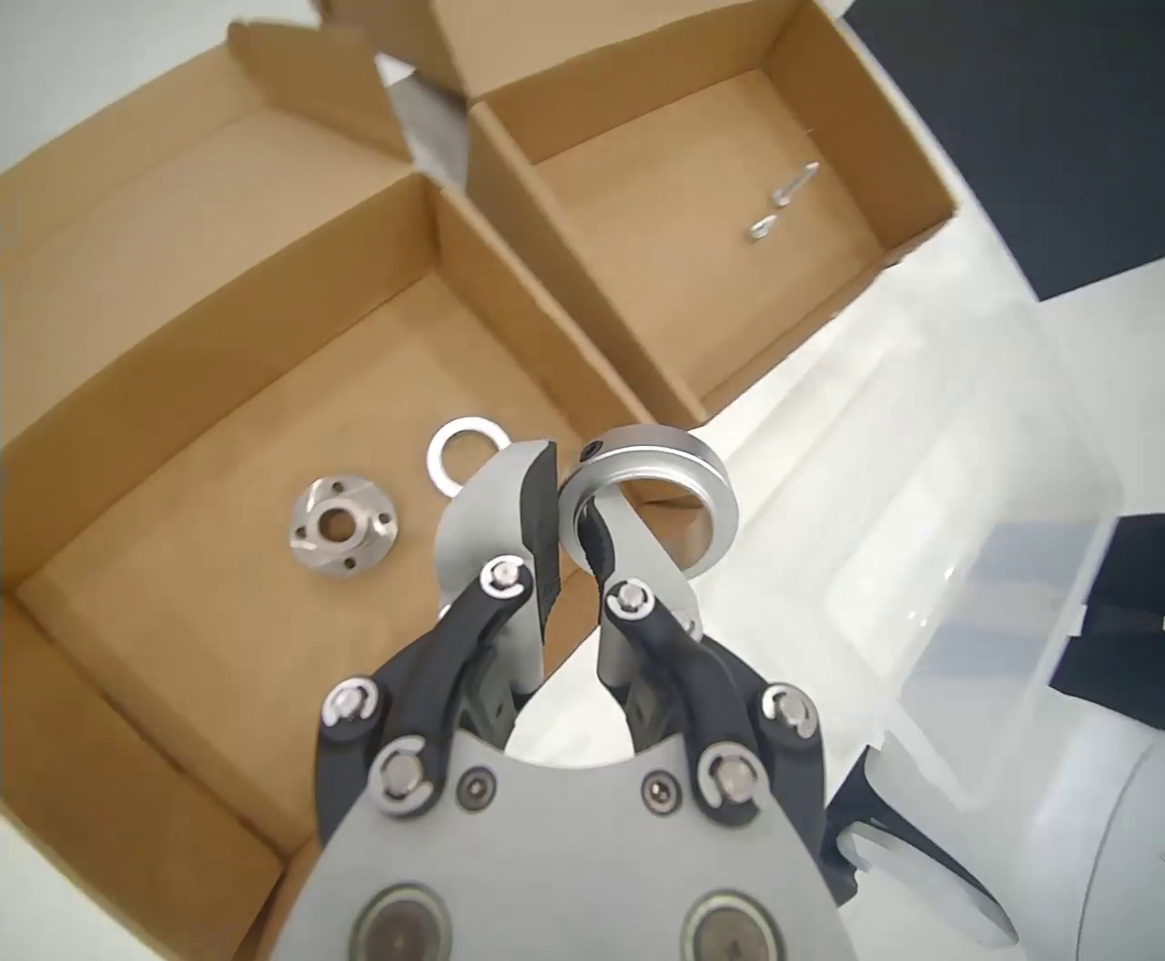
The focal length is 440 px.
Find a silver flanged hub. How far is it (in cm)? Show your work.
Pixel: (313, 522)
Edge pixels: (289, 526), (398, 526)
Span in pixels = 398 - 289 = 109 px
Real span ≈ 5.6 cm
Depth = focal length × real span / span in pixels = 440 × 5.6 / 109 = 22.6 cm
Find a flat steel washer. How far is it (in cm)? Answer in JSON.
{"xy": [435, 456], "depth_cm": 24.8}
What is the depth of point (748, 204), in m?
0.342
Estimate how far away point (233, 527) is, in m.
0.229
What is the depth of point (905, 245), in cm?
33.4
